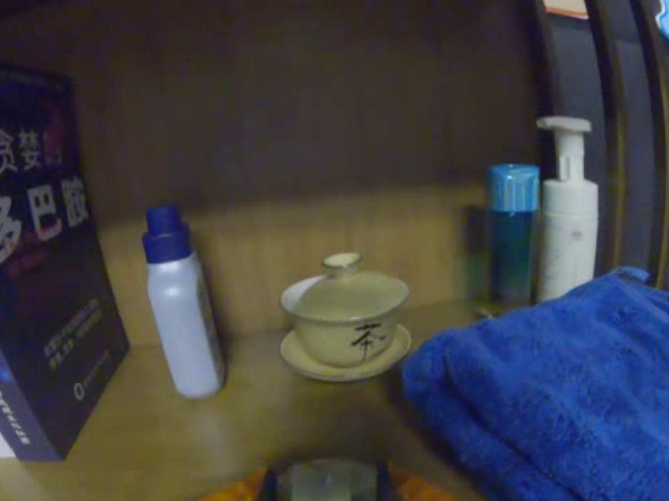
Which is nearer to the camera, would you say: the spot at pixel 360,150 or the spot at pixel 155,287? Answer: the spot at pixel 155,287
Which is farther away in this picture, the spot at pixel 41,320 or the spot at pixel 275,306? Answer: the spot at pixel 275,306
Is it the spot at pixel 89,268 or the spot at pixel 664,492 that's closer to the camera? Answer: the spot at pixel 664,492
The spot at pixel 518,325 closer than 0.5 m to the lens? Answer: yes
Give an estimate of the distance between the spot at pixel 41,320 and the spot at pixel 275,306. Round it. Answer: 0.19 m
